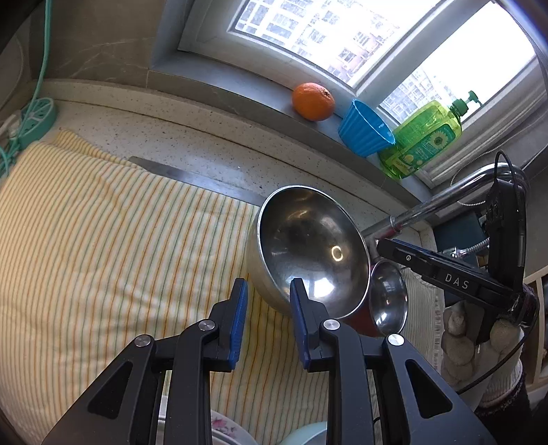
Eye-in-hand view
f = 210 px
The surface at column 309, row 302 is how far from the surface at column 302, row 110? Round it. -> Roughly 0.32 m.
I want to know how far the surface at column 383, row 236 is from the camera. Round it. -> Roughly 0.31 m.
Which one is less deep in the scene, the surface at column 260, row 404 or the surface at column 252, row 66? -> The surface at column 260, row 404.
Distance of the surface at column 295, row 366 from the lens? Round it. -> Roughly 0.20 m.
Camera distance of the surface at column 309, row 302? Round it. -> Roughly 0.09 m.
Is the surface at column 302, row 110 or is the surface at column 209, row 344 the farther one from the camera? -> The surface at column 302, row 110.
